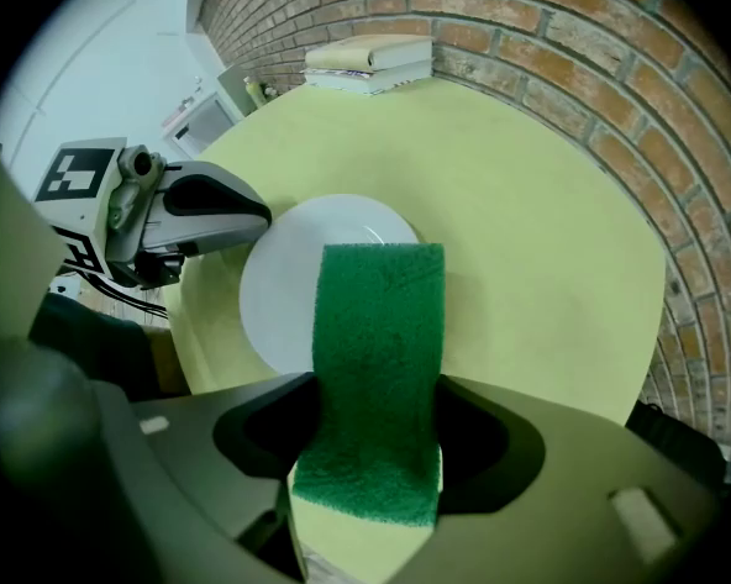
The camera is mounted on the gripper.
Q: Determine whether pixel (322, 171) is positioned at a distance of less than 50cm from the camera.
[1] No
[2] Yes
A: 2
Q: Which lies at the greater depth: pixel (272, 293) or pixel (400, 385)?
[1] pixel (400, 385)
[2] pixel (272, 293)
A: 2
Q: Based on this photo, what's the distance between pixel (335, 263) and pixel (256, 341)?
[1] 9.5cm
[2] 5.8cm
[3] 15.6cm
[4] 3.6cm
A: 1
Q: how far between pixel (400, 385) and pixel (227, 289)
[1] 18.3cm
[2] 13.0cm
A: 1
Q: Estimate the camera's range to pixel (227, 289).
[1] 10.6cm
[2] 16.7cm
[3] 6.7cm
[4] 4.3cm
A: 2
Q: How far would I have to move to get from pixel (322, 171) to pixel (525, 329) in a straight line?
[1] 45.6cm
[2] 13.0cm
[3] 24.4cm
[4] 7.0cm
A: 3
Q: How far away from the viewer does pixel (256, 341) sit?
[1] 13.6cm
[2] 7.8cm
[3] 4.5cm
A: 1
